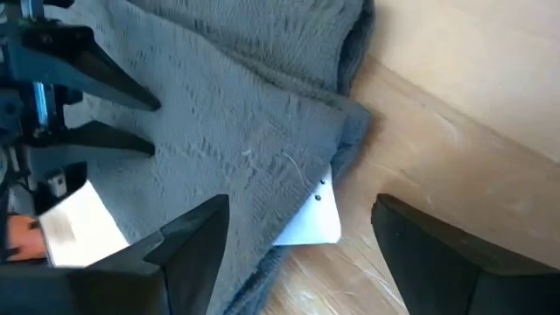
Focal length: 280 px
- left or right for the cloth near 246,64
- Left
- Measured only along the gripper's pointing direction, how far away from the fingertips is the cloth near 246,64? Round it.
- 5 centimetres
